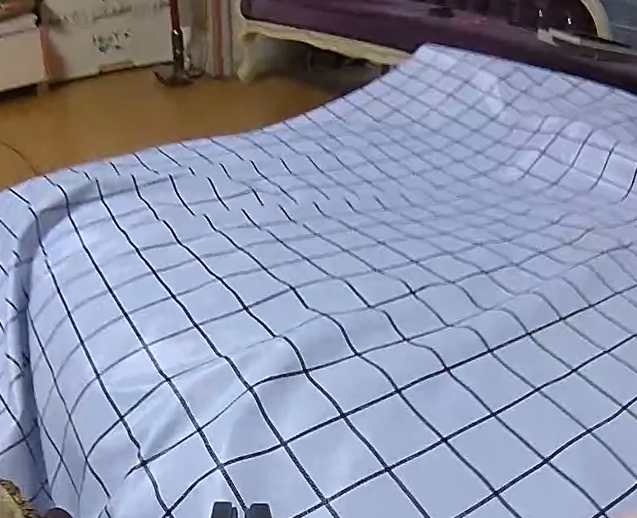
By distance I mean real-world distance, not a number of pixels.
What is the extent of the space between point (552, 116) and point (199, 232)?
0.486 meters

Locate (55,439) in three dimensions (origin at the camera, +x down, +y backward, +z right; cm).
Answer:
(11.7, -36.7, -17.4)

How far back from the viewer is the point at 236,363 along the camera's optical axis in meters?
0.340

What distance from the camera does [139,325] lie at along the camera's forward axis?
38.2 cm

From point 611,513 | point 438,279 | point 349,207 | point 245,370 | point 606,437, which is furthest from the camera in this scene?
point 349,207

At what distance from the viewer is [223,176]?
623mm

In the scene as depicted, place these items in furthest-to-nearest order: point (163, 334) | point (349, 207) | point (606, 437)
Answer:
point (349, 207)
point (163, 334)
point (606, 437)

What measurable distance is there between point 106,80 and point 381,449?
271.7cm

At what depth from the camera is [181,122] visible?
2065 mm

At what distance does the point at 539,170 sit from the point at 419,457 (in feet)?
1.613

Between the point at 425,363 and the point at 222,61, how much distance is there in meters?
2.423

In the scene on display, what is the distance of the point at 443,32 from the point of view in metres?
1.626

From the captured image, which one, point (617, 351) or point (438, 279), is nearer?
point (617, 351)

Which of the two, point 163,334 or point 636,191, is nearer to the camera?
point 163,334

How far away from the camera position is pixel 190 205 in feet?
1.822

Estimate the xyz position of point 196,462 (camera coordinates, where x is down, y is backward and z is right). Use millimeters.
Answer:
(98, -281, -58)

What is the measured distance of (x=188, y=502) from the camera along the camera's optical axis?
265 millimetres

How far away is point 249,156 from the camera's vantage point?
680mm

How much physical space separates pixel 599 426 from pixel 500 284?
152mm

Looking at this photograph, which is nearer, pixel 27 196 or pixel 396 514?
pixel 396 514

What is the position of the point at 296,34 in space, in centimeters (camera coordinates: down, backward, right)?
(-80.2, -208.0, -5.9)

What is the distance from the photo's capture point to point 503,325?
37.5cm

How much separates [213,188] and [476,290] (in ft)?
0.935
